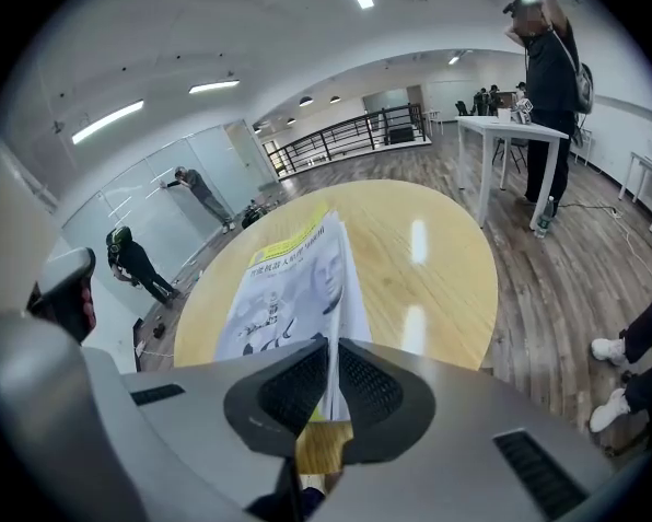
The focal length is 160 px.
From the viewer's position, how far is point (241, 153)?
4161 millimetres

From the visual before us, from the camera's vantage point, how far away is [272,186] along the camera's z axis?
4.974 m

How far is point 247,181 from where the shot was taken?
4318 mm

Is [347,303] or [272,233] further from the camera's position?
[272,233]

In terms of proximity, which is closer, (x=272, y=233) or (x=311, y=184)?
(x=272, y=233)

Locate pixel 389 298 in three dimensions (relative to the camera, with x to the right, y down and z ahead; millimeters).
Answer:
(66, 39, 163)

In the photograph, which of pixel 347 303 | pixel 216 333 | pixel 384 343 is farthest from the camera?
pixel 216 333

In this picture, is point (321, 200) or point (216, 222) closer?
point (321, 200)

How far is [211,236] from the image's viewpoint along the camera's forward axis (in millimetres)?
3544

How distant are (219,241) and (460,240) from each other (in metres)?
3.866

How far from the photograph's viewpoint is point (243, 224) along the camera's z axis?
7.931 feet

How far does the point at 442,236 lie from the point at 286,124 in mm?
7902

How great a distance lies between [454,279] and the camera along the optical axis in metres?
0.145

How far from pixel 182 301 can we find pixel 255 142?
193.81 inches

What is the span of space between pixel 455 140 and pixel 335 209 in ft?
15.633

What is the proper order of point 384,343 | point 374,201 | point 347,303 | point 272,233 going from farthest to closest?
point 272,233, point 374,201, point 347,303, point 384,343

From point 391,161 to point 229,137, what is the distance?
14.595ft

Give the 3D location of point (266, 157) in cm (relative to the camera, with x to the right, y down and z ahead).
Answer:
(-198.5, -341.1, 476.5)

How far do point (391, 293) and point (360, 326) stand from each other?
0.048 metres

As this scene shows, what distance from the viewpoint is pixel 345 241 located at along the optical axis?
0.809 ft

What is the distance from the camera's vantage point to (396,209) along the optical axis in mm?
273

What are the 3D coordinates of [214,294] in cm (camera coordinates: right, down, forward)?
(-22.5, 6.9, 29.8)

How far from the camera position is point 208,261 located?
260.3 cm
